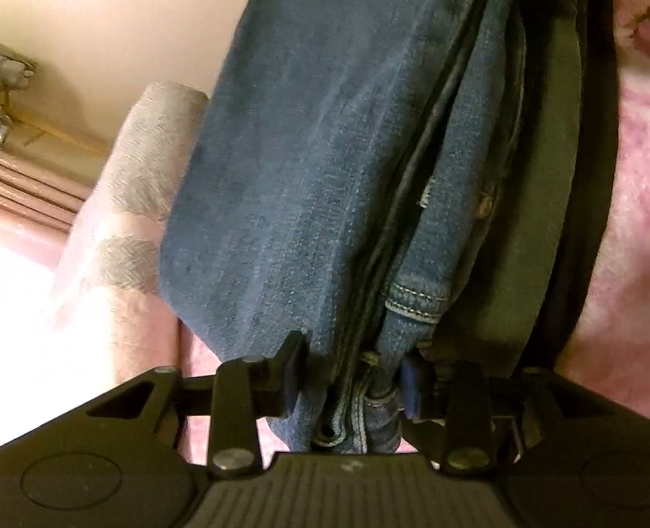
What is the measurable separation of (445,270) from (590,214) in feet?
0.37

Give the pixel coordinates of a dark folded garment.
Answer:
(547, 227)

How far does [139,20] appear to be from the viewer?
45.58 inches

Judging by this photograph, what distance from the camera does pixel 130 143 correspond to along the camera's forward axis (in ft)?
1.92

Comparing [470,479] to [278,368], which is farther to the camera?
[278,368]

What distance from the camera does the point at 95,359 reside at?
1.416 feet

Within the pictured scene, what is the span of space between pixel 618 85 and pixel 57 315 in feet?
2.82

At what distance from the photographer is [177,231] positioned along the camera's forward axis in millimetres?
278

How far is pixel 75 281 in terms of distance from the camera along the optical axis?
1.767 feet

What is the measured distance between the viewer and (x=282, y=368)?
11.1 centimetres

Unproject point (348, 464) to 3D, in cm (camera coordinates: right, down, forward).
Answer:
(0.4, 3.5, 6.3)

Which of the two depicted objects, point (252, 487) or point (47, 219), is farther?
point (47, 219)

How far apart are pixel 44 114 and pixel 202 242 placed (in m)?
1.91

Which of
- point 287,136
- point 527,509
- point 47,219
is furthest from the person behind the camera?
point 47,219

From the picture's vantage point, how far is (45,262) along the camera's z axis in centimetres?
122.4

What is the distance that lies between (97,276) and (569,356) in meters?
0.53

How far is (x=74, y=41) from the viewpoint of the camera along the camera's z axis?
1.16 metres

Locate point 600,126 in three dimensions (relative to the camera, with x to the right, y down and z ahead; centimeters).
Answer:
(15.0, -7.6, 17.2)
